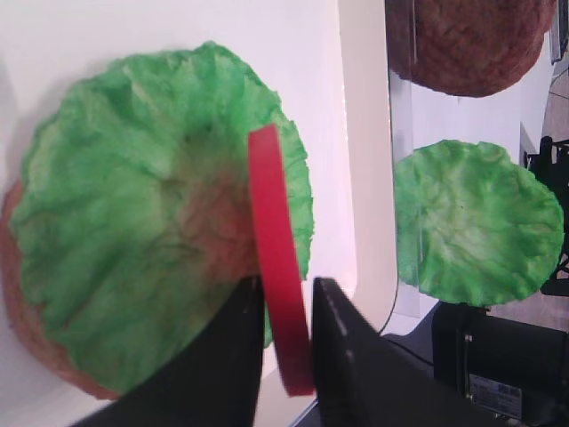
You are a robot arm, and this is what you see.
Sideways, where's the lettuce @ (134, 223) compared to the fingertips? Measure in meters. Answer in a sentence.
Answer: The horizontal offset in the image from the tool tip to the lettuce @ (134, 223) is 0.047 m to the left.
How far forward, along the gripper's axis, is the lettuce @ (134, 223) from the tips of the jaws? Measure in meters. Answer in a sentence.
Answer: Measured along the approach axis, the fingertips are short of the lettuce @ (134, 223) by 0.020 m.
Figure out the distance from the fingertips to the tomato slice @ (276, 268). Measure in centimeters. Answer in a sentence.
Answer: Measured from the fingertips, the tomato slice @ (276, 268) is 2.1 cm away.
